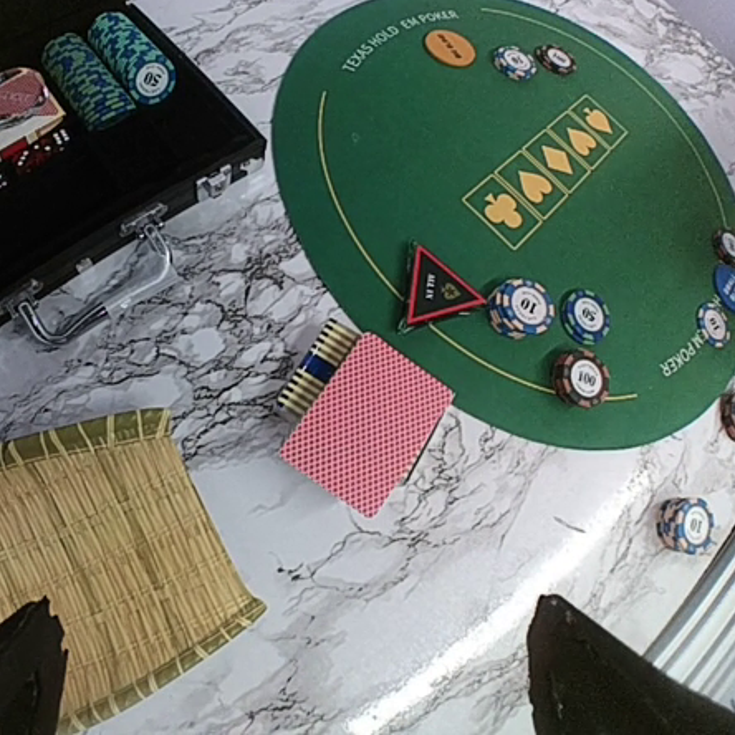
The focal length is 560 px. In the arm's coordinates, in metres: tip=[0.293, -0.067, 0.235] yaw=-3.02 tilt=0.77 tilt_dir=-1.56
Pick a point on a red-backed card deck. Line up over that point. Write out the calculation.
Red-backed card deck: at (356, 444)
Spot straight below the gripper: (257, 567)
Gap right in the picture ≈ 0.055 m
Gap up in the picture ≈ 0.068 m
Picture right, in the arm's axes = (cos(yaw), sin(yaw)) = (cos(-3.02), sin(-3.02)) = (-0.993, -0.121)
Picture up, in the arm's axes = (-sin(yaw), cos(yaw)) = (0.121, -0.993)
Move = gap right * picture right + gap up * picture up = 0.055 * (-0.993, -0.121) + 0.068 * (0.121, -0.993) = (-0.046, -0.074) m
Target = tip + move = (0.293, -0.067) + (-0.046, -0.074) = (0.247, -0.141) m
Length of the move = sqrt((-0.046)^2 + (-0.074)^2) = 0.087 m
Lined up before the move (within 0.02 m)? 0.087 >= 0.02, so no
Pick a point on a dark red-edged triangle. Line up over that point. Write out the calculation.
Dark red-edged triangle: at (441, 295)
Spot straight below the gripper: (257, 567)
Gap right in the picture ≈ 0.121 m
Gap up in the picture ≈ 0.170 m
Picture right, in the arm's axes = (cos(yaw), sin(yaw)) = (cos(-3.02), sin(-3.02)) = (-0.993, -0.121)
Picture up, in the arm's axes = (-sin(yaw), cos(yaw)) = (0.121, -0.993)
Move = gap right * picture right + gap up * picture up = 0.121 * (-0.993, -0.121) + 0.170 * (0.121, -0.993) = (-0.100, -0.183) m
Target = tip + move = (0.293, -0.067) + (-0.100, -0.183) = (0.193, -0.250) m
Length of the move = sqrt((-0.100)^2 + (-0.183)^2) = 0.209 m
Lined up before the move (within 0.02 m)? 0.209 >= 0.02, so no
